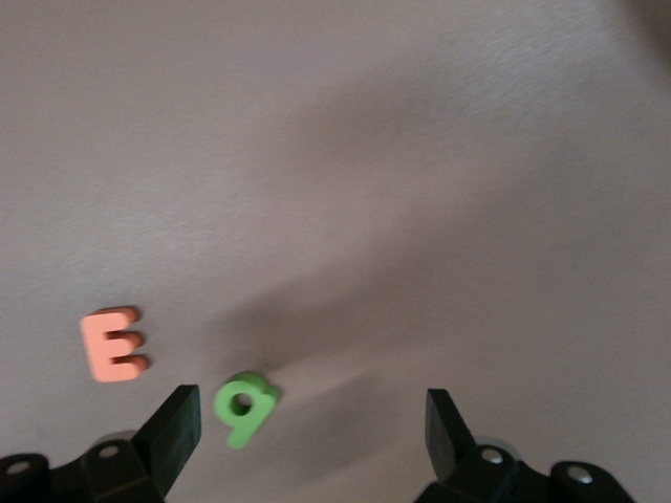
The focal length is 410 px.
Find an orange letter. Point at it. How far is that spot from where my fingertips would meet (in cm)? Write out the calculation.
Where the fingertips would meet: at (313, 409), depth ~ 16.4 cm
Orange letter: at (110, 346), depth ~ 17.6 cm
Ahead = object depth - fingertip depth = 17.6 - 16.4 = 1.2 cm
Right of the fingertips ~ -8.9 cm
Down from the fingertips ~ -2.3 cm
Distance = sqrt(ahead**2 + right**2 + down**2) = sqrt(1.2**2 + (-8.9)**2 + (-2.3)**2) = 9.3 cm
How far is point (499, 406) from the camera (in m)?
0.192
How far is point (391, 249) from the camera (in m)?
0.176
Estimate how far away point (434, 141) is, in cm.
16.8
